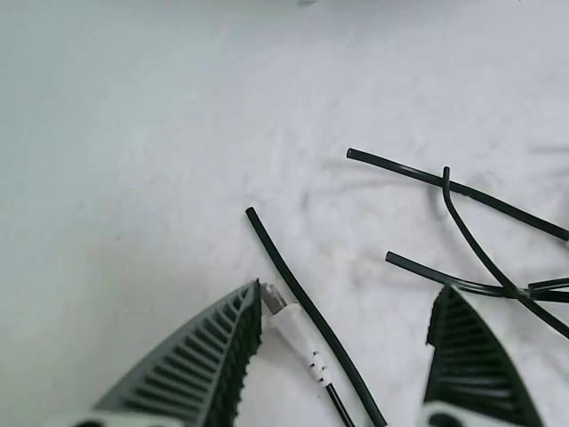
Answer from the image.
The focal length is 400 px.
Q1. Could you estimate how much farther pixel (111, 22) is from the camera than pixel (294, 86)?
A1. About 6.3 cm

Q2. Could you estimate how much farther pixel (233, 192) is from the camera than pixel (420, 344)?
A2. About 5.5 cm

Q3. Could you estimate how much farther the tabletop @ (134, 133) is from the camera than pixel (559, 384)?
A3. About 10.2 cm

Q4. Give me the range from the camera to pixel (26, 128).
A4. About 28.9 cm

Q5. Find the depth of pixel (226, 92).
A5. About 28.4 cm

